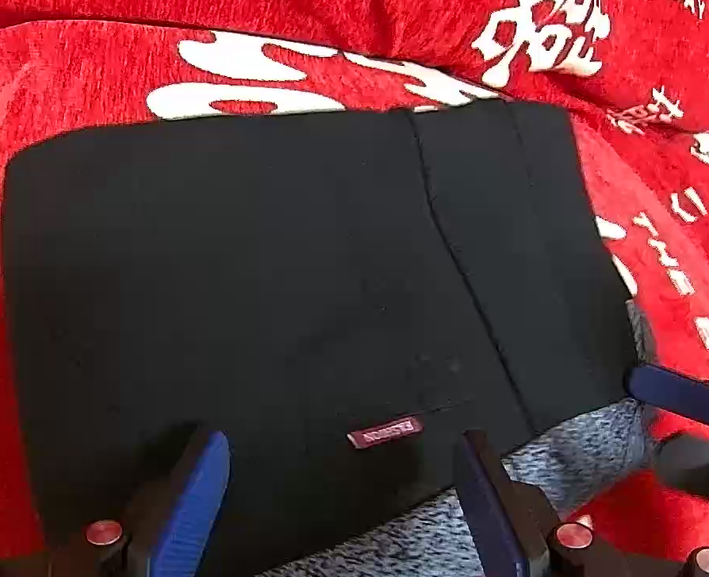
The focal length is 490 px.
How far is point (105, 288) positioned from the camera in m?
0.133

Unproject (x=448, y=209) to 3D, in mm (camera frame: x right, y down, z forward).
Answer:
(39, -33, 200)

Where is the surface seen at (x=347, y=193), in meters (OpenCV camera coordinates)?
(-0.002, -0.037, 0.187)

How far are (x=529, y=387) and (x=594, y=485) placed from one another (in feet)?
0.155

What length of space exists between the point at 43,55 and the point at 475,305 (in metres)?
0.308

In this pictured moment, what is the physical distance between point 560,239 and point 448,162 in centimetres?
6.6

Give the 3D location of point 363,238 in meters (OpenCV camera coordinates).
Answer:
(0.003, -0.018, 0.178)

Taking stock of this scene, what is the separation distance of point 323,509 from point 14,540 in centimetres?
11.9

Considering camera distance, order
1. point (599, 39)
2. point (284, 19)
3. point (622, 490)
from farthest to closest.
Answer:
point (599, 39)
point (284, 19)
point (622, 490)

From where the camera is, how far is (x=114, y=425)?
0.366 ft

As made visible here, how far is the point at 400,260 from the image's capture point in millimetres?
177

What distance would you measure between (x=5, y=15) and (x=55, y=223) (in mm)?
231

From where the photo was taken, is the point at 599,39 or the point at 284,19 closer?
the point at 284,19

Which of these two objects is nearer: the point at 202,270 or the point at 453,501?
the point at 453,501

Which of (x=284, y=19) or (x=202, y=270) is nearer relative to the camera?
(x=202, y=270)

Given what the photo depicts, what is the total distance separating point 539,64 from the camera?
0.464m

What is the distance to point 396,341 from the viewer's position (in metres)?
0.157

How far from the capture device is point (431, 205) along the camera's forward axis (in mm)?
199

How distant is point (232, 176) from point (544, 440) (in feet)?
0.474

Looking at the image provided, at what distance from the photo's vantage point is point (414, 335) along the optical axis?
0.161m

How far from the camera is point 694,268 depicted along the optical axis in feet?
1.415

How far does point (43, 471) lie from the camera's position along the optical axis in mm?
101

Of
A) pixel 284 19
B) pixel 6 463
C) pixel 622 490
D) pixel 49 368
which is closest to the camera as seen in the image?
pixel 49 368
